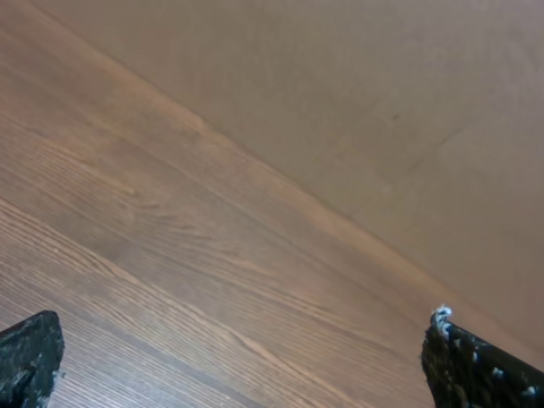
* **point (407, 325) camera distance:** 72.5 centimetres
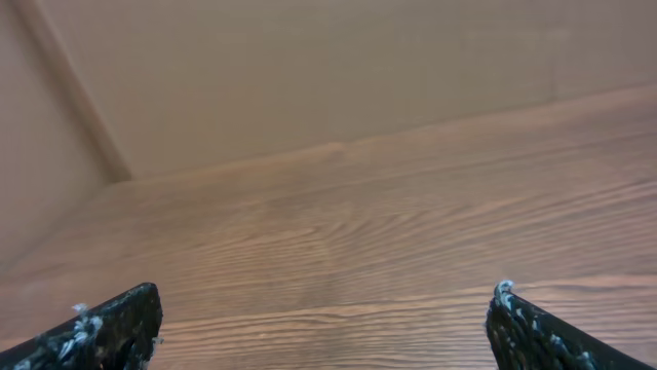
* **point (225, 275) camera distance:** 37.0 centimetres
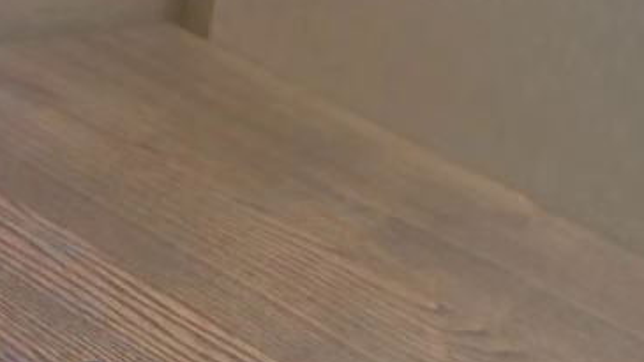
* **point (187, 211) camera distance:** 42.9 centimetres
